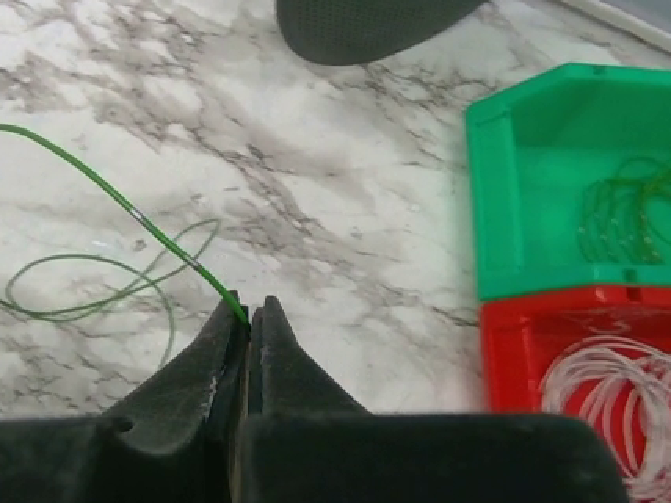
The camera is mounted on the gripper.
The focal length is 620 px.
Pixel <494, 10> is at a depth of 44.1 centimetres.
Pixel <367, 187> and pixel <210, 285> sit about 11.6 centimetres from each other.
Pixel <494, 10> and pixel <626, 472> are 30.9 centimetres apart.
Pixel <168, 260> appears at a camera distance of 36.0 centimetres.
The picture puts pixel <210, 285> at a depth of 35.7 centimetres.
